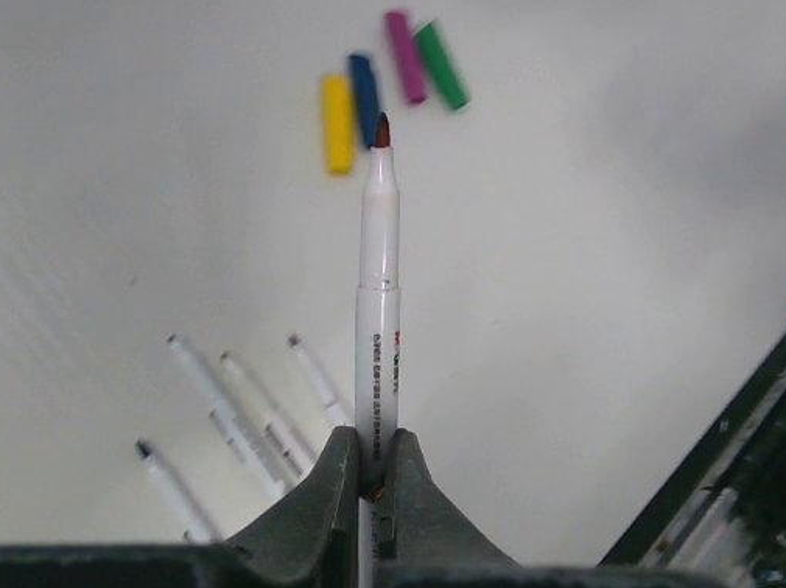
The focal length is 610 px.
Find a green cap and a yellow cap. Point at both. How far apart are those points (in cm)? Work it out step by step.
Green cap: at (436, 61), depth ≈ 29.1 cm
Yellow cap: at (336, 89), depth ≈ 26.8 cm
Gap in the image plane ≈ 5.2 cm
Depth gap = 29.1 - 26.8 = 2.3 cm
Total distance = √(gap in the image plane² + depth gap²) = √(5.2² + 2.3²) = 5.7 cm
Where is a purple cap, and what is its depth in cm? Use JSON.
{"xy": [402, 42], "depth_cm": 28.4}
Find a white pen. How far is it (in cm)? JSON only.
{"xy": [201, 531], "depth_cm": 23.3}
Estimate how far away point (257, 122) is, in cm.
25.9
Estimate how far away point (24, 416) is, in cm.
21.3
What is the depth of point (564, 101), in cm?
33.4
